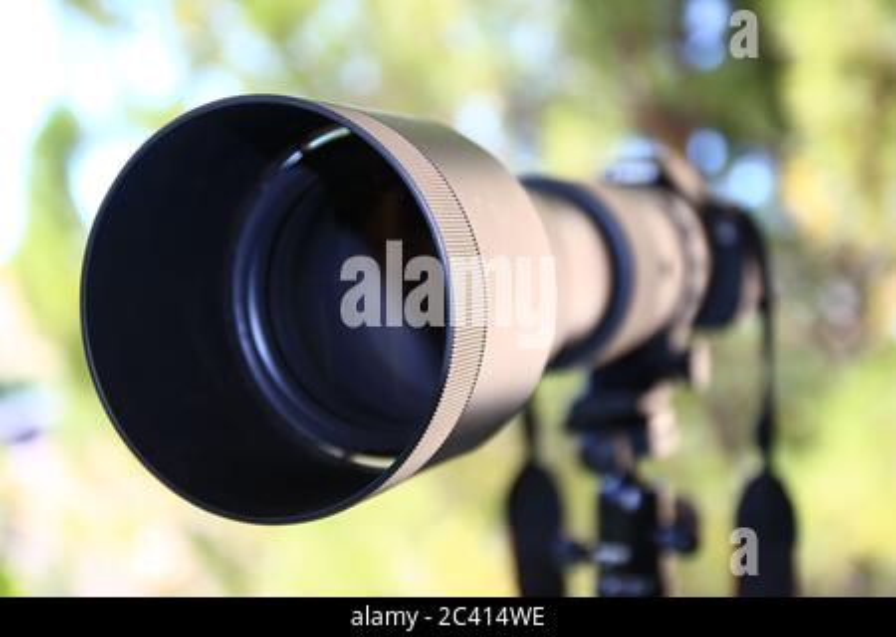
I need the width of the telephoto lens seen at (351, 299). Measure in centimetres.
13.4 centimetres

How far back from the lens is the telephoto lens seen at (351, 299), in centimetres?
59.7 centimetres

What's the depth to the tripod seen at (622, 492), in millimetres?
744 millimetres

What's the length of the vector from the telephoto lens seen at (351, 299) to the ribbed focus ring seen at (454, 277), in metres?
0.099 metres

